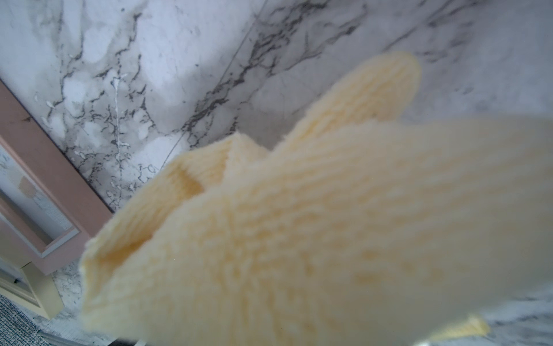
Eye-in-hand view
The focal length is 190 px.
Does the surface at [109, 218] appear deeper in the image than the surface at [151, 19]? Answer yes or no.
yes
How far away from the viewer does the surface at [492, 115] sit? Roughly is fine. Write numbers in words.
seven centimetres
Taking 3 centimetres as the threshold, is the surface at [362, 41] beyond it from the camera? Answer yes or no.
yes
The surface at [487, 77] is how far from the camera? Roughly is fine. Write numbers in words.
seven centimetres
